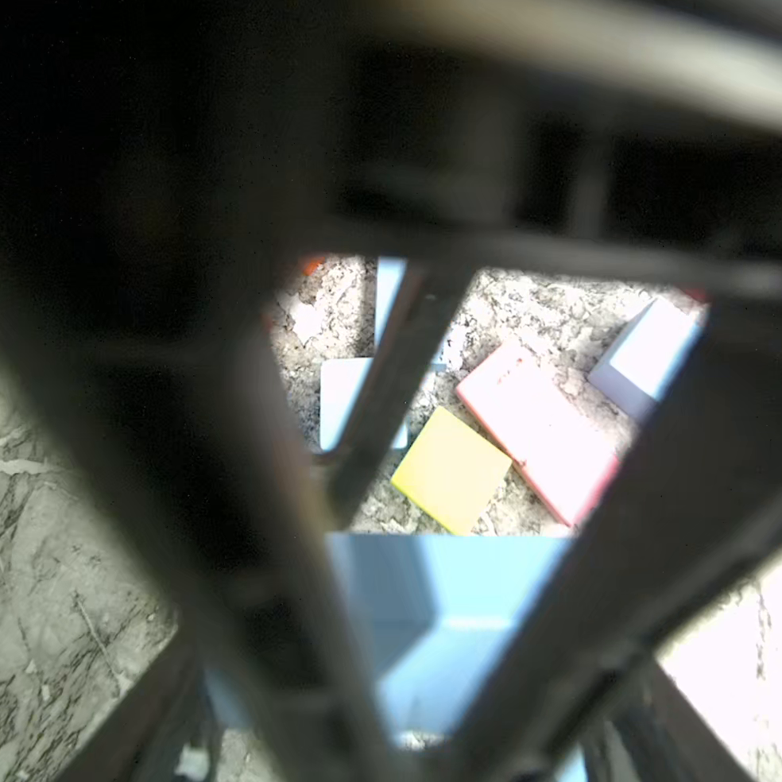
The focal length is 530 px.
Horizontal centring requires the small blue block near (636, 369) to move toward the left.
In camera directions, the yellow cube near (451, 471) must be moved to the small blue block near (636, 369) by 2.5 inches to the right, 1.2 inches up and 0.1 inches forward.
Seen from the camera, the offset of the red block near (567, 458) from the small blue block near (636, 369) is 0.8 inches to the left, 1.2 inches down and 0.2 inches forward.
